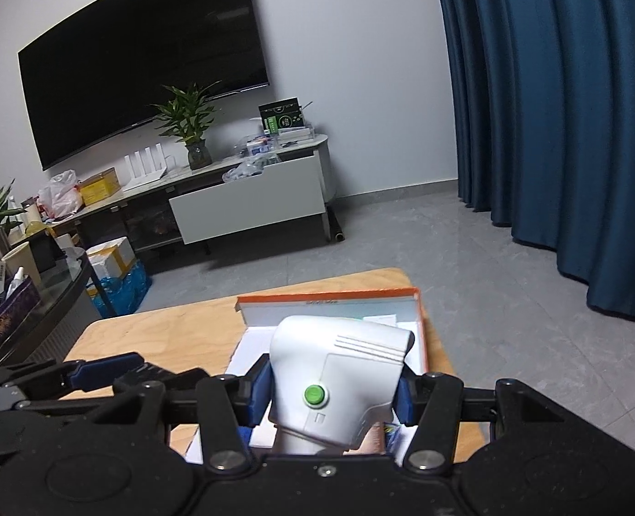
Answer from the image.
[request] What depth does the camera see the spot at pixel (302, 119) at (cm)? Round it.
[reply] 147cm.
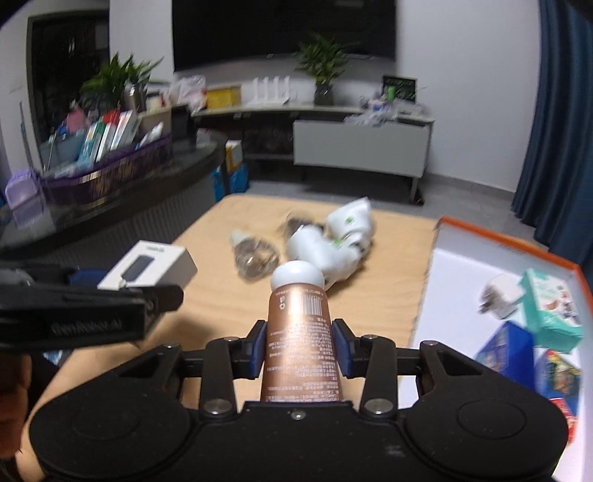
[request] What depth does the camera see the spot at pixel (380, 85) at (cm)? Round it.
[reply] 128cm.
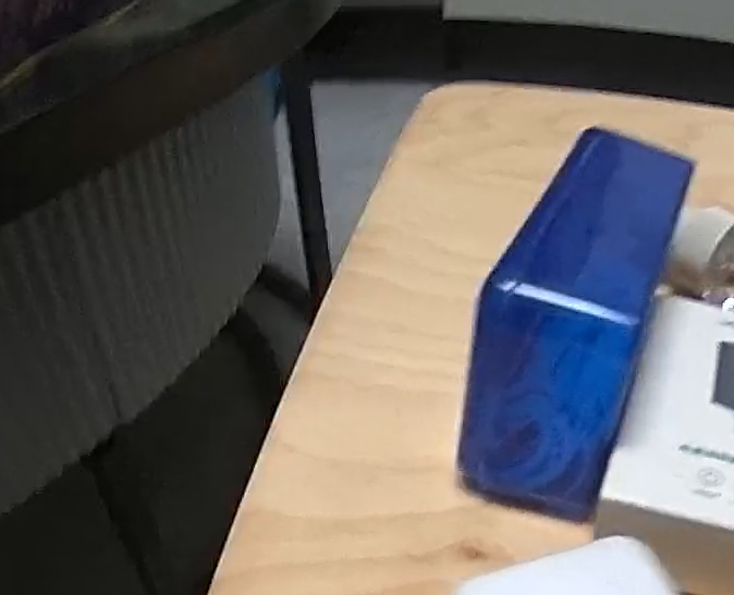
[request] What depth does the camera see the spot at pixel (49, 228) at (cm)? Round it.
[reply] 34cm.
